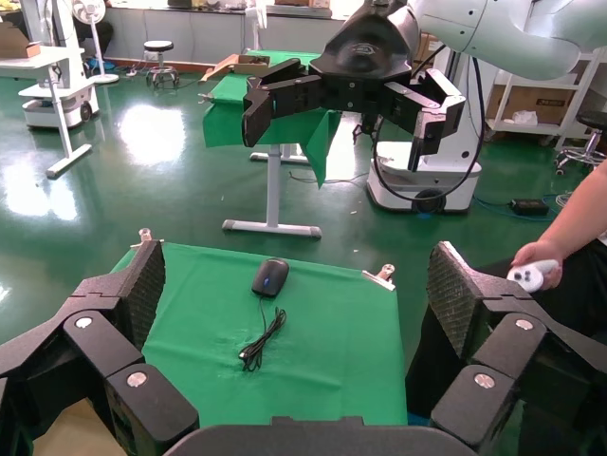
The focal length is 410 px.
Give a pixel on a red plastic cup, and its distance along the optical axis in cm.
I can't see the red plastic cup here.
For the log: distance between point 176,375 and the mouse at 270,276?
~28.5 centimeters
